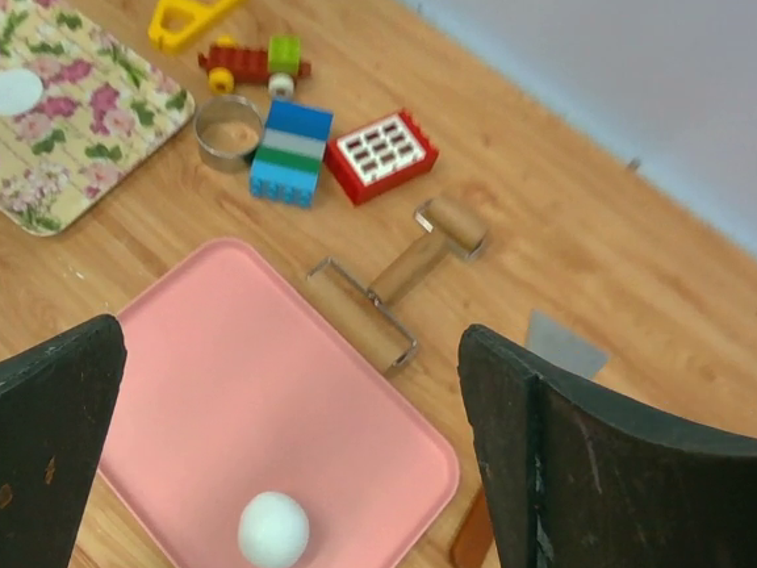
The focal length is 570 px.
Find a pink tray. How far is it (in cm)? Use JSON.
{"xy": [256, 408], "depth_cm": 48.0}
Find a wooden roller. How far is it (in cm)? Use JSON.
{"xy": [458, 230], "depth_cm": 54.7}
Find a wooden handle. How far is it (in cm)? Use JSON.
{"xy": [422, 254], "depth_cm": 53.4}
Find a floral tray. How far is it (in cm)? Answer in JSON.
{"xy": [44, 158], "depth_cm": 55.4}
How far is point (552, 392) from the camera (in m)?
0.09
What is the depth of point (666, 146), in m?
0.60
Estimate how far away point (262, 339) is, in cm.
50.5
